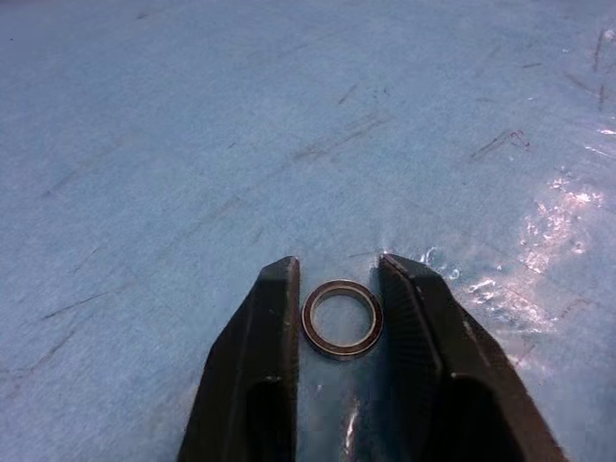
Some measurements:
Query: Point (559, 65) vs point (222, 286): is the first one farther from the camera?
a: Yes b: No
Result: a: Yes
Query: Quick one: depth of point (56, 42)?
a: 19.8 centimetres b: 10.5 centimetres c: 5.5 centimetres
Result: a: 19.8 centimetres
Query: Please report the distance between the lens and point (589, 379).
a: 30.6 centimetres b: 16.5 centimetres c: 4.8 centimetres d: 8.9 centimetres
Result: d: 8.9 centimetres
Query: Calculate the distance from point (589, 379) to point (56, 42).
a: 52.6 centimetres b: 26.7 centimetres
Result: b: 26.7 centimetres
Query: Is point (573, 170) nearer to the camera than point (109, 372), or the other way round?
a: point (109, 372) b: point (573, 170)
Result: a: point (109, 372)
